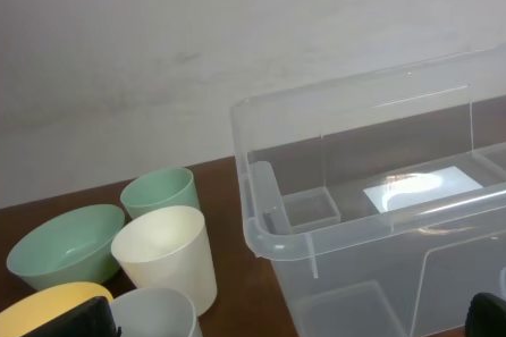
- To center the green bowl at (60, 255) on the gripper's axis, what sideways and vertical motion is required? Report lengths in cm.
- The gripper should go 28 cm left and 19 cm down.
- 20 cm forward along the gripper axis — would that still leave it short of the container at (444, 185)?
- Yes.
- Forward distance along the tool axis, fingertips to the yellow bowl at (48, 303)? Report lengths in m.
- Around 0.17 m forward.
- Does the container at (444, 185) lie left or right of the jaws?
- right
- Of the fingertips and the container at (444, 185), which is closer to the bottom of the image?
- The fingertips are closer to the bottom edge than the container at (444, 185).
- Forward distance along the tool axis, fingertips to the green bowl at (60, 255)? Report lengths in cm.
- 28 cm ahead.
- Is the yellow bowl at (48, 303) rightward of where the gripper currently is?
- No.
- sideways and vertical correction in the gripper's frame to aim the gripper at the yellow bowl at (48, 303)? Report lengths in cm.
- It's 21 cm left and 16 cm down.
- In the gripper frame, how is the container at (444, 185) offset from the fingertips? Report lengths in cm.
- Measured from the fingertips in the gripper frame, the container at (444, 185) lies 18 cm right, 12 cm down and 32 cm forward.
